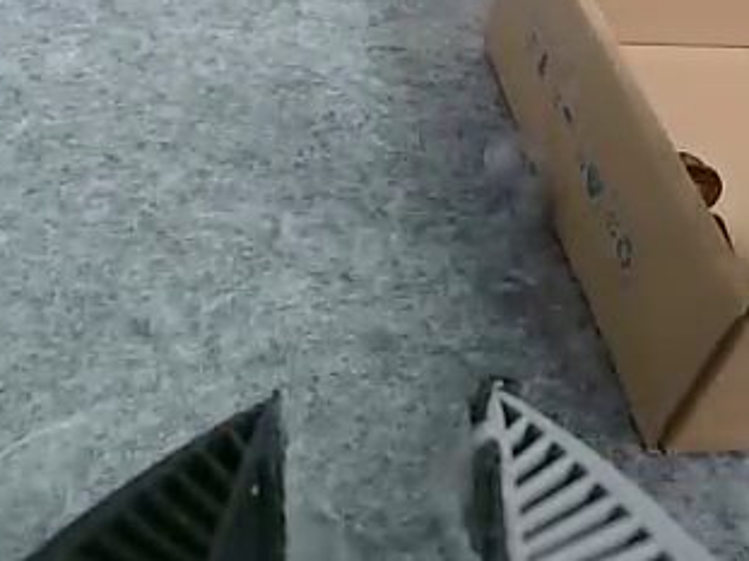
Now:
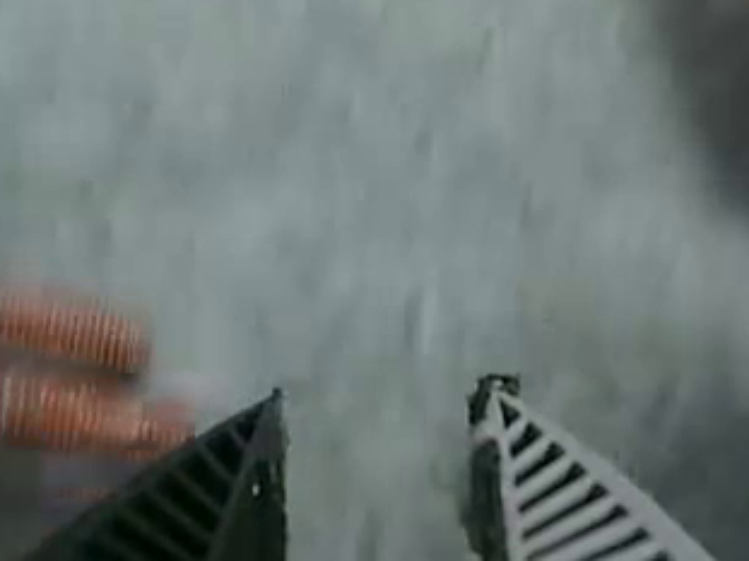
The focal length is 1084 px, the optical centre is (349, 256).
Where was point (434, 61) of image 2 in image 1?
[233, 246]
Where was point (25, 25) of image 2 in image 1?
out of view
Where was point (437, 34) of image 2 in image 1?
[235, 218]
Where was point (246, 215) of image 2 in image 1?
[43, 433]
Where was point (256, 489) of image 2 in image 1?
on the gripper
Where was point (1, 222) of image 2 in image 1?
out of view
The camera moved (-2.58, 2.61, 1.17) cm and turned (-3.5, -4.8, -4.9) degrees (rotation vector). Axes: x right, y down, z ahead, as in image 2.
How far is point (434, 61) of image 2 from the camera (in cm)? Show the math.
In image 1: (233, 246)
Lens distortion: small
Without the rotation = (233, 246) rotated by (3.5, 4.8, 4.9) degrees = (328, 174)
Disparity in y = 174 - 61 = 113 px
Pixels from centre = 174 - 256 = -82 px
Depth = (focal length * move down - pixels from centre * move ahead) / disparity = (1084 * 2.61 - (-82) * 1.17) / 113 = (2829.24 - (-95.94)) / 113 = 2925.18 / 113 = 25.9 cm
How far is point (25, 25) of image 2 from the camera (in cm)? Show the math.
In image 1: out of view, so can't triangulate
Estimated depth ~ 24.8 cm
